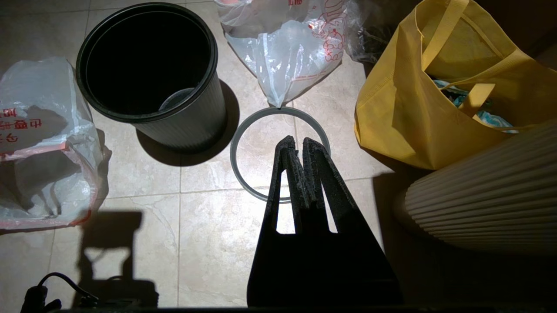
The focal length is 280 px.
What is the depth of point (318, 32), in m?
0.742
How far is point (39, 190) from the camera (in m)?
0.684
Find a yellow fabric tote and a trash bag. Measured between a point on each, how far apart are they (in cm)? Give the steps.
Yellow fabric tote: at (451, 44), depth ≈ 49.3 cm
Trash bag: at (283, 33), depth ≈ 74.9 cm
Difference across the image ≈ 32.4 cm
Depth difference = 74.9 − 49.3 = 25.6 cm
Straight-line distance = √(difference across the image² + depth difference²) = √(32.4² + 25.6²) = 41.3 cm
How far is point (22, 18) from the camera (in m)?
0.954
